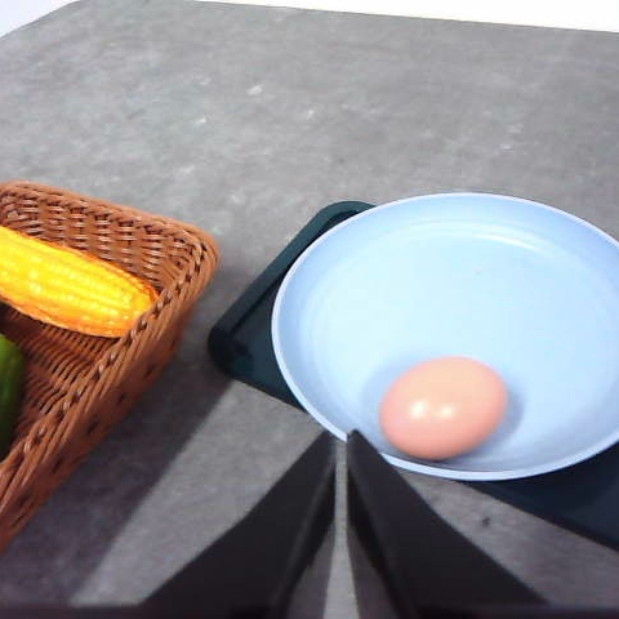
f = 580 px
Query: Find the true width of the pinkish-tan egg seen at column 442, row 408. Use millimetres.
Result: 58 millimetres, roughly.
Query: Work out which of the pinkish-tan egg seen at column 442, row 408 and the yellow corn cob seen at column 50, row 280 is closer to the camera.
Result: The nearer one is the pinkish-tan egg.
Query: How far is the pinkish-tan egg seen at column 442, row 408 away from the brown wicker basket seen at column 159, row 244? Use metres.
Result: They're about 0.188 metres apart.
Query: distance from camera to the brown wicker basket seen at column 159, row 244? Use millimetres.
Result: The camera is 334 millimetres from the brown wicker basket seen at column 159, row 244.
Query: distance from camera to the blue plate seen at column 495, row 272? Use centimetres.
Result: I'd say 34.8 centimetres.
